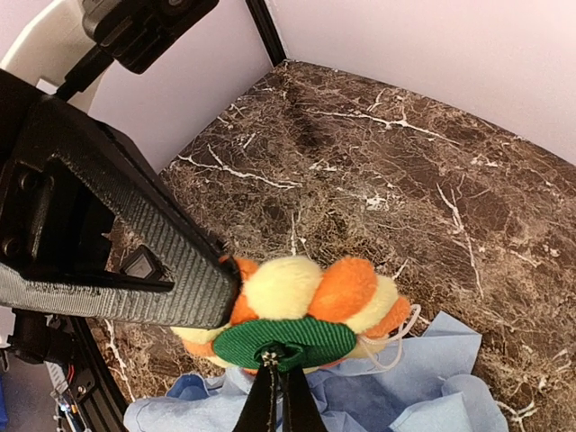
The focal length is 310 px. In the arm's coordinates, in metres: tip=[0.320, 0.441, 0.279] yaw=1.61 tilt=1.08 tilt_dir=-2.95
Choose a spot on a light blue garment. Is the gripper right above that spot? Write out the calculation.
Light blue garment: at (430, 393)
Spot straight below the gripper: (280, 373)
Gap right in the picture ≈ 0.090 m
Gap up in the picture ≈ -0.014 m
Picture right, in the arm's axes = (cos(yaw), sin(yaw)) = (cos(1.61), sin(1.61)) = (-0.039, 0.999)
Picture up, in the arm's axes = (-sin(yaw), cos(yaw)) = (-0.999, -0.039)
Move = gap right * picture right + gap up * picture up = 0.090 * (-0.039, 0.999) + (-0.014) * (-0.999, -0.039) = (0.010, 0.090) m
Target = tip + move = (0.320, 0.441) + (0.010, 0.090) = (0.330, 0.531) m
Distance to move = sqrt(0.010^2 + 0.090^2) = 0.091 m
Lined up (within 0.02 m)? 0.091 >= 0.02, so no
